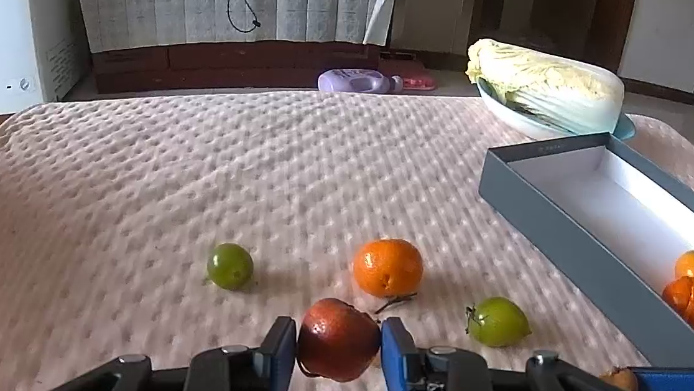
An arm moving in from the image's left side grabs the first object it reaches horizontally. Which is it, the small green fruit at 230,266 or the dark red fruit at 339,340?
The small green fruit.
Trading the positions of the dark red fruit at 339,340 and the napa cabbage, which of them, the dark red fruit at 339,340 or the napa cabbage, moves to the right?
The dark red fruit.
Does the green tomato-like fruit at 499,322 miss out on being the less distant of it and the napa cabbage from the lens?
No.
If this photo were mirrored left to right, would the napa cabbage end up on the right half?
No.
If the camera panned right, would the green tomato-like fruit at 499,322's distance from the centre of the view grow?
No.
Of the small green fruit at 230,266 and the green tomato-like fruit at 499,322, how many sit further left in the photo than the green tomato-like fruit at 499,322: one or none?
One.
